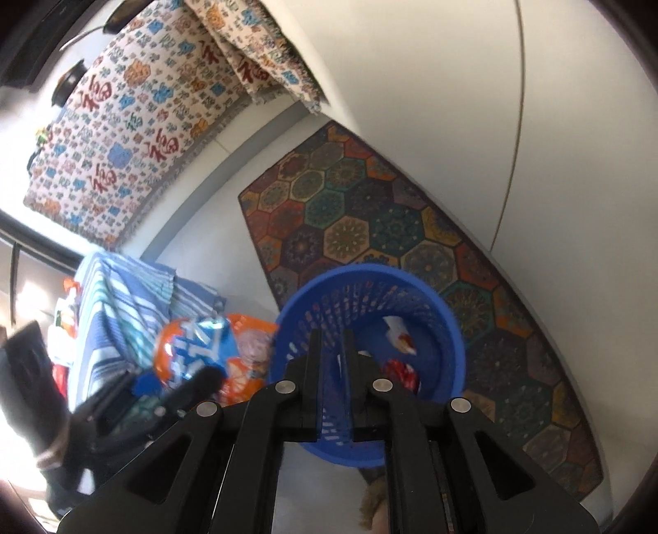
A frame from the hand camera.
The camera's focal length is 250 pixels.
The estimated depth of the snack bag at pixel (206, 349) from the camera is 14.5 cm.
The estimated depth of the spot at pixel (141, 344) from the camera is 29.9 cm.
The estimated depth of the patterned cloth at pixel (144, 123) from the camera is 58.6 cm.
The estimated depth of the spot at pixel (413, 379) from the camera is 41.8 cm.
